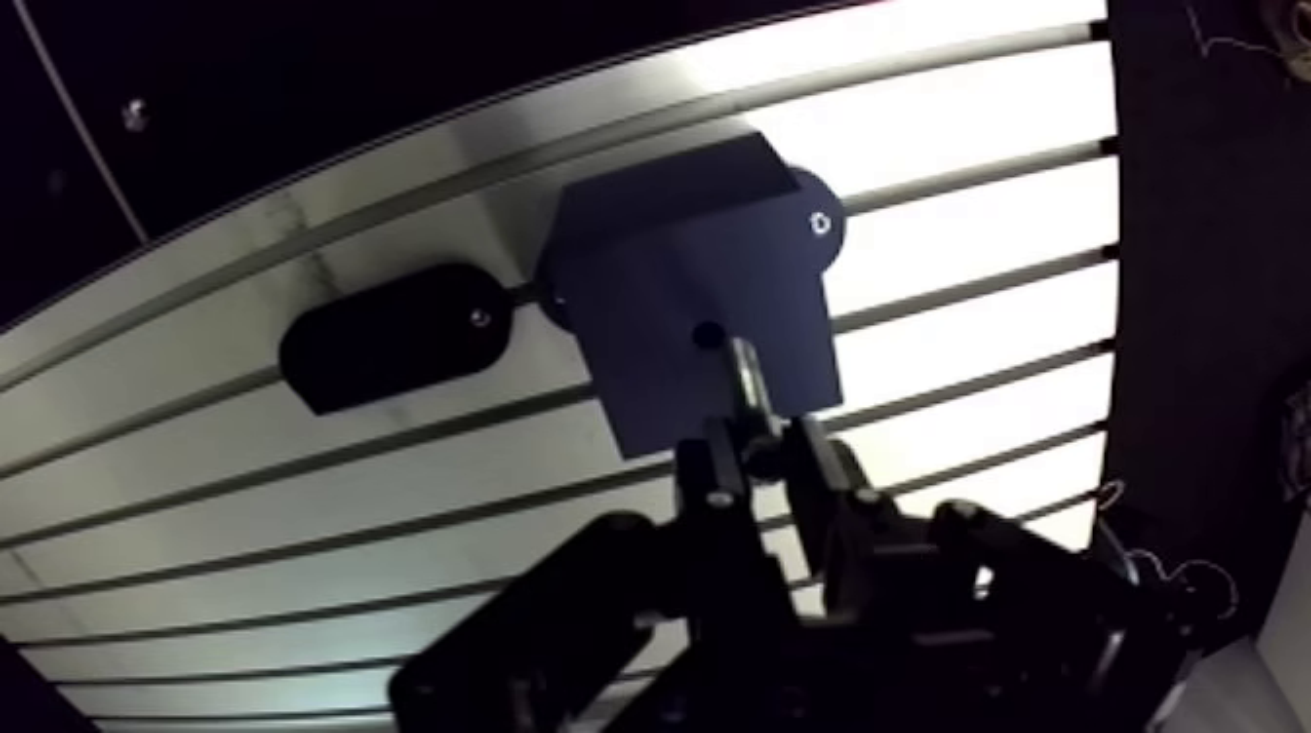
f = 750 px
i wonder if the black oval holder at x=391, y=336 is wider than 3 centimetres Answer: Yep
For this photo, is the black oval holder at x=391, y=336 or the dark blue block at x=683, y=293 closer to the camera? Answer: dark blue block
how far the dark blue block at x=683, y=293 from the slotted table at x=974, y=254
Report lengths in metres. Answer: 0.145
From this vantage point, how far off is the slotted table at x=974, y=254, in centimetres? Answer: 28.0
